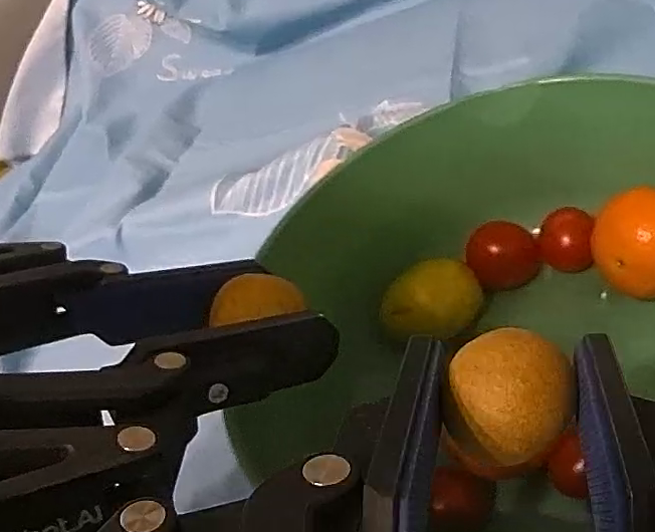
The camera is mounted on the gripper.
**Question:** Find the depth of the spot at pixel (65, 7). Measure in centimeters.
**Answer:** 63

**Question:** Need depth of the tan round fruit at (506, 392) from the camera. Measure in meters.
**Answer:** 0.10

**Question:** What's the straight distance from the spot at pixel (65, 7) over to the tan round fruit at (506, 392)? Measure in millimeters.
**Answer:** 703

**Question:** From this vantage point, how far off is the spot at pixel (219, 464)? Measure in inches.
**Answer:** 11

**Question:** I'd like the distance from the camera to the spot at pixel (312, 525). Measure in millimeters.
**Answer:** 76

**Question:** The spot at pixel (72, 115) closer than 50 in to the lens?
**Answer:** yes

